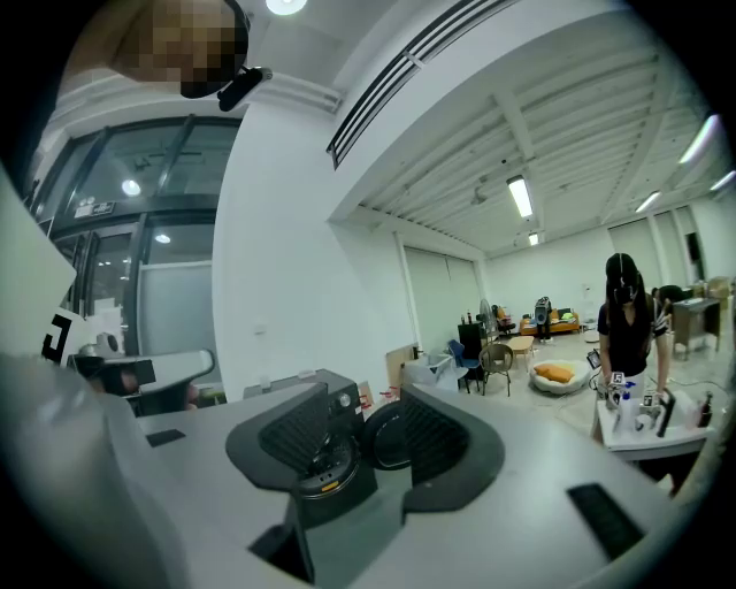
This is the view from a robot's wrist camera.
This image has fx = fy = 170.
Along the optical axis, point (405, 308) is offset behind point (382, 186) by 60 cm.
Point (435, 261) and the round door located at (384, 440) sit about 319 cm from each other.
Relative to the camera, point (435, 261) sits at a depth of 326 cm.
